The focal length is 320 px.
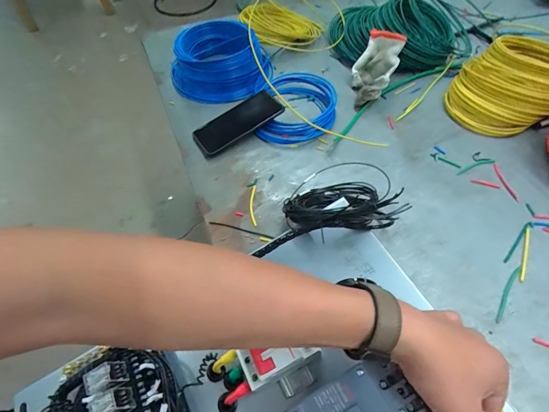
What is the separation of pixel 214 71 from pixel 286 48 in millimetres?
219

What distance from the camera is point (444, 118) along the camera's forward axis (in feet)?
2.045

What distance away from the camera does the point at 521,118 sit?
59.5cm

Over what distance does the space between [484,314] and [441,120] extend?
369mm

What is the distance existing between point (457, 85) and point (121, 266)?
69.4 centimetres

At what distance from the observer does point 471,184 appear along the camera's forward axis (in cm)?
53.2

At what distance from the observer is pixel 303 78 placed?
0.666 meters

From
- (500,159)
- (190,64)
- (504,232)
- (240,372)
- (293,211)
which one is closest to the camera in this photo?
(240,372)

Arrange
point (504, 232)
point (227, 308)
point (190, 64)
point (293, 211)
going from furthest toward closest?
point (190, 64) > point (504, 232) > point (293, 211) > point (227, 308)

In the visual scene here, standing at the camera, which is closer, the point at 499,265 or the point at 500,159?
the point at 499,265

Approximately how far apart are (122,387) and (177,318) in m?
0.216

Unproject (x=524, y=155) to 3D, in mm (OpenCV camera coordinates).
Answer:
(436, -89, 566)

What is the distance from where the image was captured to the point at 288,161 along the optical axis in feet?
1.855

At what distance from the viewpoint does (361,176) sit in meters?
0.540

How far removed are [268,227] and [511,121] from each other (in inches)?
19.47

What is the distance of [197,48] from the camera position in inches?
27.01

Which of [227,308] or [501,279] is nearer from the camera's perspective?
[227,308]

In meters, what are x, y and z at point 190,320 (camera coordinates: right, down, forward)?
(-0.055, 0.075, 0.214)

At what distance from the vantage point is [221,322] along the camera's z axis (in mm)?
221

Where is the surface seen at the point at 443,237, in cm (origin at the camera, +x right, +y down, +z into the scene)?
(24.8, 4.6, 47.6)

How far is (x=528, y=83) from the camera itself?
1.980 ft

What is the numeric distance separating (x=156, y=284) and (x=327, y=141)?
17.74 inches

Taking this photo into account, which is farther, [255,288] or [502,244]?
[502,244]
